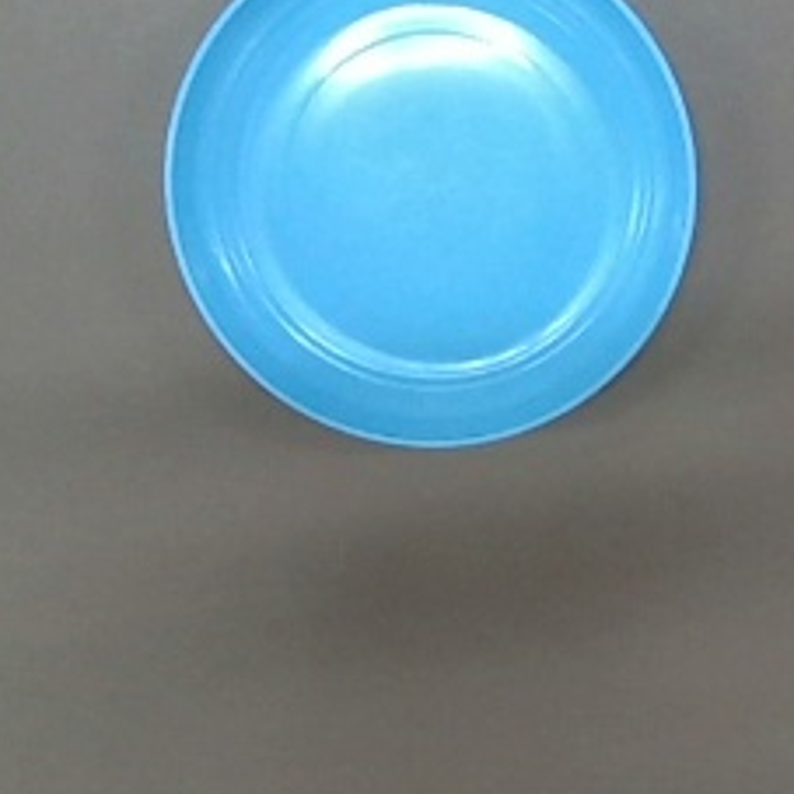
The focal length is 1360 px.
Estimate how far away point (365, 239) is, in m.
0.520
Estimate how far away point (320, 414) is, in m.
0.520
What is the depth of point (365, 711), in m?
0.564
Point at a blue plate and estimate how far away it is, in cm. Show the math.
Pixel: (431, 190)
Opposite edges: (166, 181), (694, 181)
Apparent size = 694 - 166 = 528 px
Actual size ≈ 19.6 cm
Distance = focal length · actual size / apparent size = 1360 · 19.6 / 528 = 50.5 cm
